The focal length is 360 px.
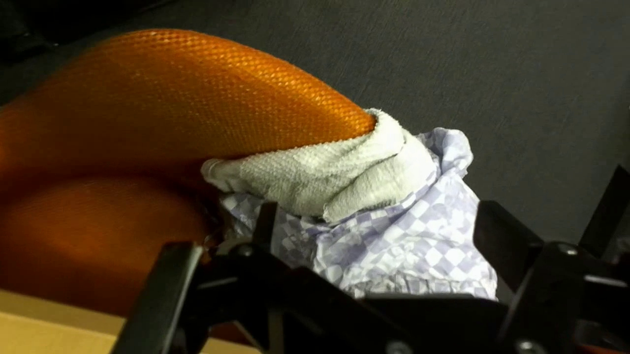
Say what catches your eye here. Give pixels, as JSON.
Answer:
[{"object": "towel", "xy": [305, 177]}, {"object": "checked cloth", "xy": [393, 240]}]

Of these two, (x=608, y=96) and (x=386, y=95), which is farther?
(x=608, y=96)

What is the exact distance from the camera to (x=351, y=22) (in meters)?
1.034

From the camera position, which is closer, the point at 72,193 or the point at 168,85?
the point at 168,85

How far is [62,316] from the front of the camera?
285mm

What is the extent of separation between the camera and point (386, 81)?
1112 millimetres

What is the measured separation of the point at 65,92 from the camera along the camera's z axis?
277 mm

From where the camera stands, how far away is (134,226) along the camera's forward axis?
53.3 centimetres

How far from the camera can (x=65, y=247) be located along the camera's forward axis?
507 millimetres

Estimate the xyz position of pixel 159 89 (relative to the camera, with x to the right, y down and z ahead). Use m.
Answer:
(-0.112, -0.063, 0.256)

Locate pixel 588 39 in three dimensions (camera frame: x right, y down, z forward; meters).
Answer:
(1.055, -0.541, 1.404)

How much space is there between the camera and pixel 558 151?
1.466 metres

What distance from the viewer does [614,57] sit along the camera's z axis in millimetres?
1478

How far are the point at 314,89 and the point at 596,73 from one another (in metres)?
1.678

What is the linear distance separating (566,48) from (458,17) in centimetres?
52.9

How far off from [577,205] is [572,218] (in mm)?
60

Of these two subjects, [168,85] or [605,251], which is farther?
[605,251]

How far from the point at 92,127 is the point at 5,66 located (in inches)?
27.76
